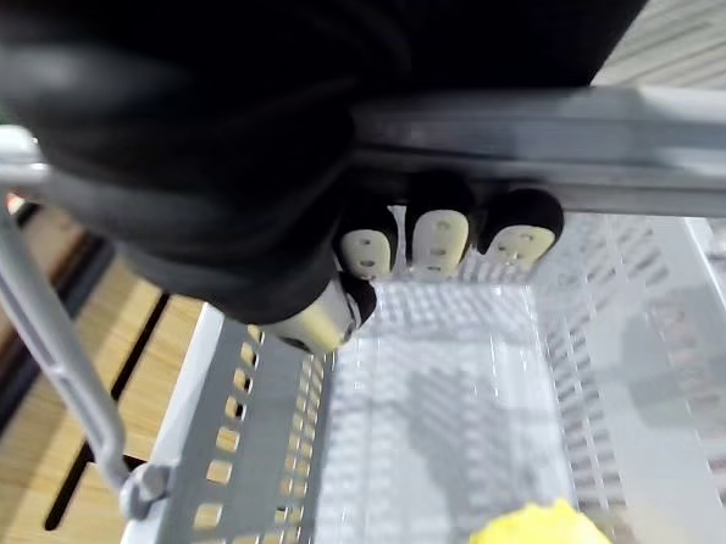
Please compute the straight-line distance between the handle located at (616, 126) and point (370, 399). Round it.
12 inches.
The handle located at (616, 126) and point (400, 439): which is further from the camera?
Point (400, 439).
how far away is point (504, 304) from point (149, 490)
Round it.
13 inches.
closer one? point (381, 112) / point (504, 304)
Point (381, 112).
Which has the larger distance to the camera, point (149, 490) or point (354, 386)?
Point (354, 386).
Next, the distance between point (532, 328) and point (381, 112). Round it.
13 inches.
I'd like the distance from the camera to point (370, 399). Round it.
14 inches.
